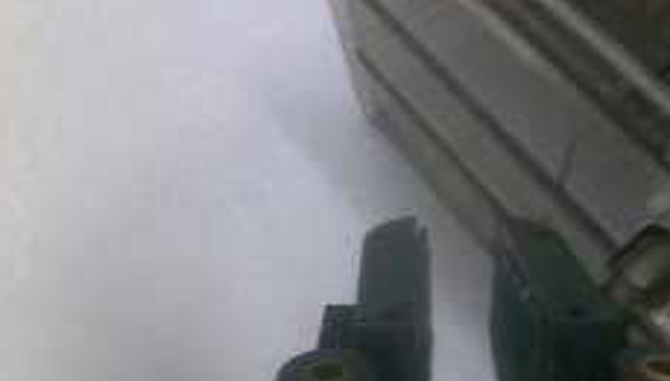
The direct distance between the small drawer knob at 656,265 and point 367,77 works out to 12.2 cm.
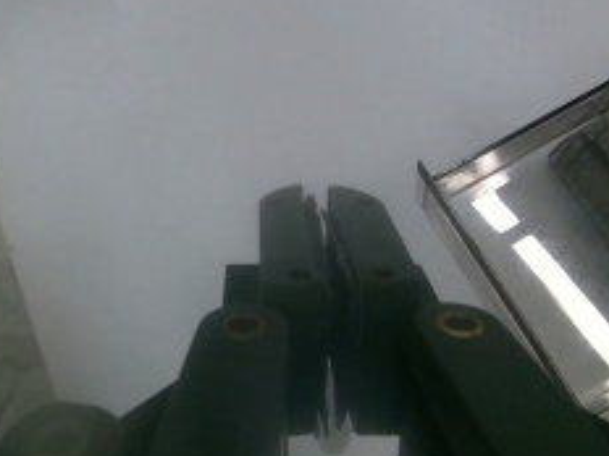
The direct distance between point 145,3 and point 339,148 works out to 14.2 cm.
